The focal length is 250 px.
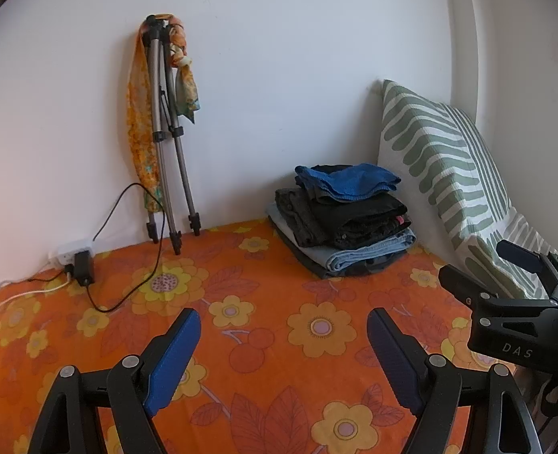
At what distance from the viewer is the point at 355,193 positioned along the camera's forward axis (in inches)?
19.11

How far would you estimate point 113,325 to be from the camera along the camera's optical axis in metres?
0.305

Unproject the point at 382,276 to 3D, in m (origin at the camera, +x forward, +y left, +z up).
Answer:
(0.433, -0.196, -0.092)

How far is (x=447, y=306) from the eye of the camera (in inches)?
13.72

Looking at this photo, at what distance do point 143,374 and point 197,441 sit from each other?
0.681 ft

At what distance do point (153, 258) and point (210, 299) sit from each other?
192 millimetres

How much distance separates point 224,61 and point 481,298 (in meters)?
0.576

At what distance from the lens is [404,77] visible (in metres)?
0.640

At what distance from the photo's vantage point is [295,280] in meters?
0.425

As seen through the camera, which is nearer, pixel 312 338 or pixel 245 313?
pixel 312 338

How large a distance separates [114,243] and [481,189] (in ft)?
3.563

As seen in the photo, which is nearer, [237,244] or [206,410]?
[206,410]

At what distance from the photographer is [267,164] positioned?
59.4 cm

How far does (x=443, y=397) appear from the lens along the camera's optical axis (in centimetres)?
4.8

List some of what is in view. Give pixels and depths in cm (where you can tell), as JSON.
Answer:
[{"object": "black cord", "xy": [162, 228]}, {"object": "tripod", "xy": [158, 137], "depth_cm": 38.5}]

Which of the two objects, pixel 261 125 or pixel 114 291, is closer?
pixel 114 291

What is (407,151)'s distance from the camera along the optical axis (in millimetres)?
579

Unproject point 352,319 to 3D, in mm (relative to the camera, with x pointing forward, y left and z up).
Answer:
(341, -110, -138)
